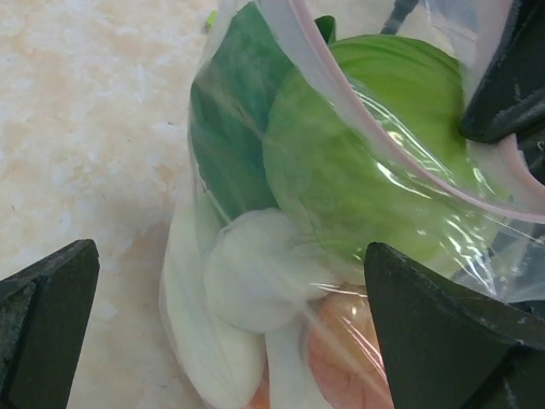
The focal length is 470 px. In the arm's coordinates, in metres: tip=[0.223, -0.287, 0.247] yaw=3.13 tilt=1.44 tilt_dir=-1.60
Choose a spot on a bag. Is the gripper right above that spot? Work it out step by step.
Bag: at (338, 167)
Going straight down, the gripper lands at: (184, 387)
Error right in the picture ≈ 0.032 m
Error up in the picture ≈ 0.021 m
Picture right, in the arm's axes = (cos(yaw), sin(yaw)) = (cos(3.13), sin(3.13)) = (-1.000, 0.012)
Picture up, in the arm's axes = (-sin(yaw), cos(yaw)) = (-0.012, -1.000)
Move = error right · picture right + error up · picture up = 0.032 · (-1.000, 0.012) + 0.021 · (-0.012, -1.000) = (-0.032, -0.021) m
New position = tip + move = (0.223, -0.287) + (-0.032, -0.021) = (0.191, -0.308) m
Length of the move = √((-0.032)² + (-0.021)²) = 0.038 m
Lined up (within 0.02 m)? 0.038 ≥ 0.02, so no
